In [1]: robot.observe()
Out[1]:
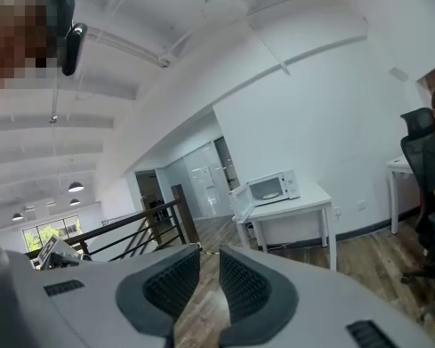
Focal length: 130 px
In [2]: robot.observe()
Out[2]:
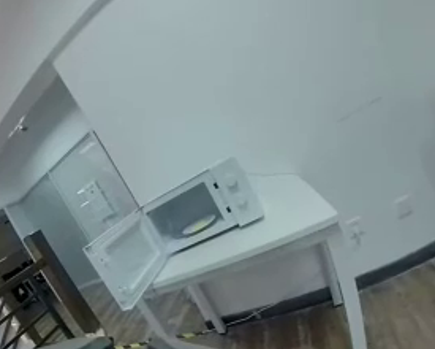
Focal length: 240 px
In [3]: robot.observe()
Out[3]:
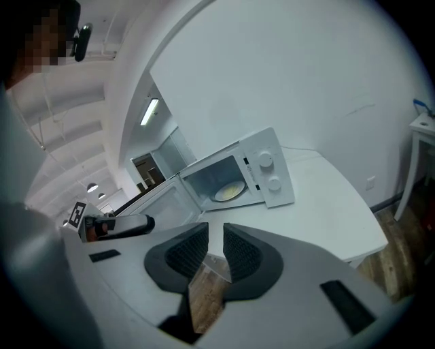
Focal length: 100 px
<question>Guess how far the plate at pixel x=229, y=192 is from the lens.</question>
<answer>It's 0.5m away.</answer>
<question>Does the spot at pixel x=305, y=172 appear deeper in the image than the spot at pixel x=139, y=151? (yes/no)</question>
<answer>no</answer>
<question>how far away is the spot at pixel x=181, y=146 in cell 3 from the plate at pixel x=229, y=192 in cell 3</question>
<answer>They're about 3.6m apart.</answer>
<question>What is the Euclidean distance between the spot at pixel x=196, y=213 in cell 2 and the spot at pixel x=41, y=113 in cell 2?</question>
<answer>Roughly 3.5m.</answer>
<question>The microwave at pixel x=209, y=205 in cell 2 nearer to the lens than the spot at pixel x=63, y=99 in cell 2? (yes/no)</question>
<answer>yes</answer>
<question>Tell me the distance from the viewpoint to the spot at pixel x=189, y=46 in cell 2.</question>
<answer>It's roughly 1.2m from the lens.</answer>
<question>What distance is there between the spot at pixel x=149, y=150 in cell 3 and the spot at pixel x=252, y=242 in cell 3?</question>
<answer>Straight line: 4.9m.</answer>
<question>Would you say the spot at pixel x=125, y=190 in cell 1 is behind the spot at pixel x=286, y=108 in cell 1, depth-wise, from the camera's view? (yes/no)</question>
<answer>yes</answer>
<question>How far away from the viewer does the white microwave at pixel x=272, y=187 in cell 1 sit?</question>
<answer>It's about 1.2m away.</answer>
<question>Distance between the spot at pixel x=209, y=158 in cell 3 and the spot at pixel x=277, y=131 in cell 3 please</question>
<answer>It comes to 0.5m.</answer>
